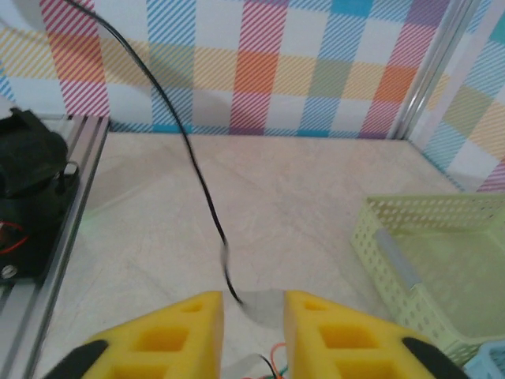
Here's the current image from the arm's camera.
To line the gripper up with the blue basket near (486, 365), it needs to move 201 mm to the right.
The approach-axis offset between the TCP and the blue basket is 104 mm.
